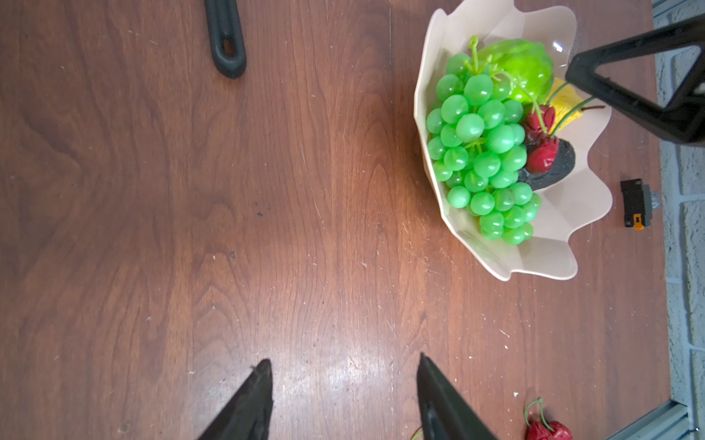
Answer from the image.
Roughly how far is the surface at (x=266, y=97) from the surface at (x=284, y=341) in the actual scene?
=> The actual distance between the surface at (x=266, y=97) and the surface at (x=284, y=341) is close to 179 millimetres.
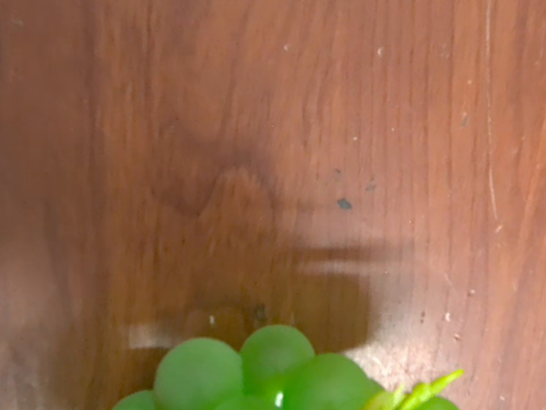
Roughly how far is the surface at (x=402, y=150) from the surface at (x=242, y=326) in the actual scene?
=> The actual distance between the surface at (x=402, y=150) and the surface at (x=242, y=326) is close to 59 millimetres.
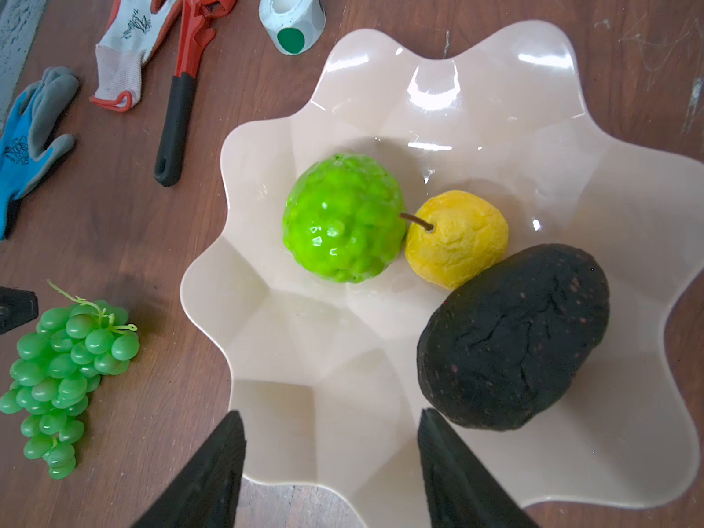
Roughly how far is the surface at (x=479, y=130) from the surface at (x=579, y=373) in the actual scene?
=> The actual distance between the surface at (x=479, y=130) and the surface at (x=579, y=373) is close to 130 millimetres.
